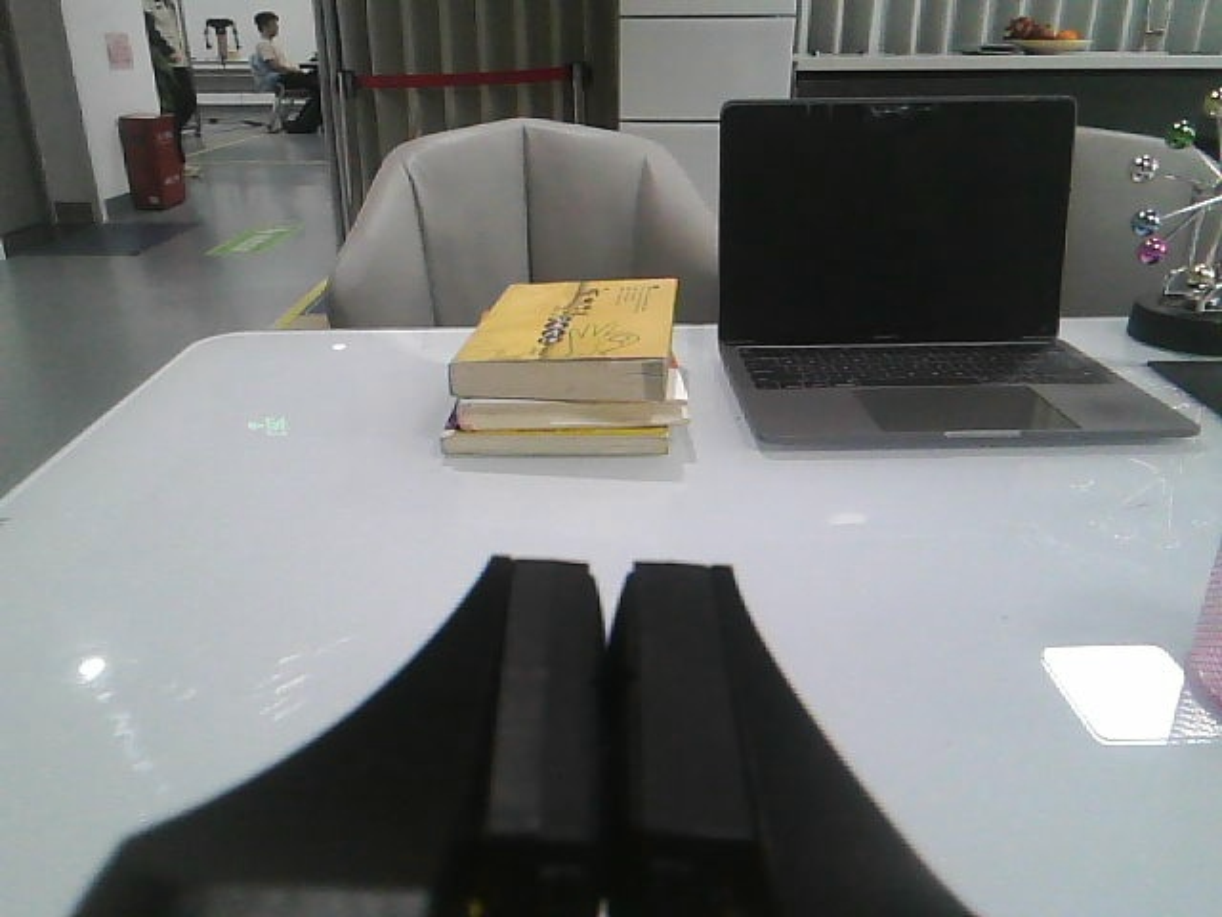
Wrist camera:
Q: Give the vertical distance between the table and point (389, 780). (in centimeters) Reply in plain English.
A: It's 20.7 centimetres up.
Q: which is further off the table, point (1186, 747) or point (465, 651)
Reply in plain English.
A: Point (465, 651) is higher.
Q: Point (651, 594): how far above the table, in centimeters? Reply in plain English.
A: It's 20.2 centimetres up.
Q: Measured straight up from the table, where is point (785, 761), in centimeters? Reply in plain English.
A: It's 20.3 centimetres up.
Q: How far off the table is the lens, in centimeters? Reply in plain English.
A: It's 26.0 centimetres up.
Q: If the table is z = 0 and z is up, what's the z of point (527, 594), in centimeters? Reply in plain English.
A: It's 20.2 centimetres up.
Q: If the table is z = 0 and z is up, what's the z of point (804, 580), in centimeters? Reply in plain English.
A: It's 0.0 centimetres up.
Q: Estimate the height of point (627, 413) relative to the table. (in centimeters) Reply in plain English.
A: It's 2.9 centimetres up.
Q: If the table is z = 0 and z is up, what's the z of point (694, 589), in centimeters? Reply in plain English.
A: Its height is 20.2 centimetres.
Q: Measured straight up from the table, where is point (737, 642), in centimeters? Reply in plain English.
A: It's 20.2 centimetres up.
